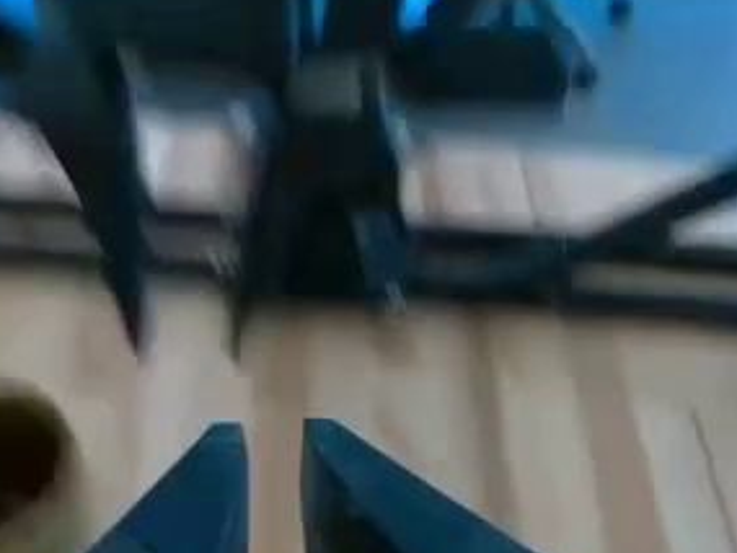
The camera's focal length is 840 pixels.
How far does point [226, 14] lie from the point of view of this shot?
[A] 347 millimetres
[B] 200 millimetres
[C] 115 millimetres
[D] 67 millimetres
[B]

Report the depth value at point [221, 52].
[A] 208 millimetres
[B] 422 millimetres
[A]

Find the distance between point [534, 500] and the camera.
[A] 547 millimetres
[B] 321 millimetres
[A]

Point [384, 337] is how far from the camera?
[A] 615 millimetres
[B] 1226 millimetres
[A]

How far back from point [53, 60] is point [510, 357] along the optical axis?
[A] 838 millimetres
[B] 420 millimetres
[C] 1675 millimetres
[B]

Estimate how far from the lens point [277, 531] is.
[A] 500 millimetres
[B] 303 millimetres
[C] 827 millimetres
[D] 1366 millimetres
[A]

